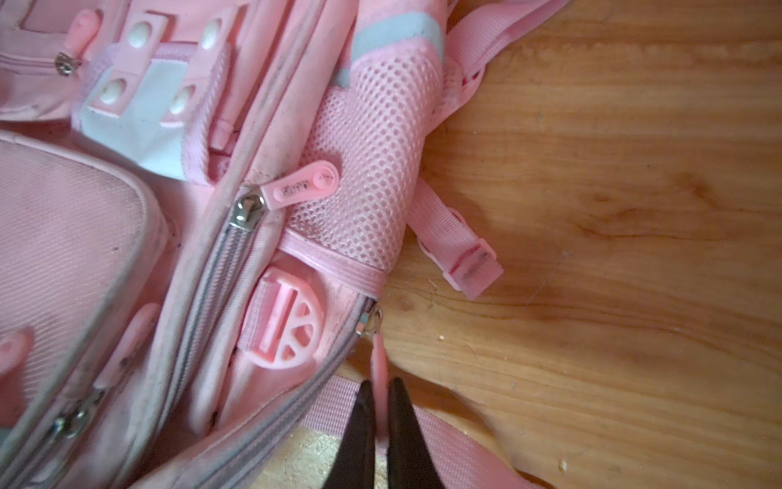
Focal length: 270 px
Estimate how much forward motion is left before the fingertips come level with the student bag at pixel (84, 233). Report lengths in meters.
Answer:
It's 0.035 meters.
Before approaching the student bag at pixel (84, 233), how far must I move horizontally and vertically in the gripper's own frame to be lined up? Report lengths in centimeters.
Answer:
The gripper should go 11.3 centimeters to the left and 4.0 centimeters up.
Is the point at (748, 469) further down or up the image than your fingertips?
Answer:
The point at (748, 469) is further down in the image.
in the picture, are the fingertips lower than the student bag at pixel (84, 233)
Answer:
Yes.
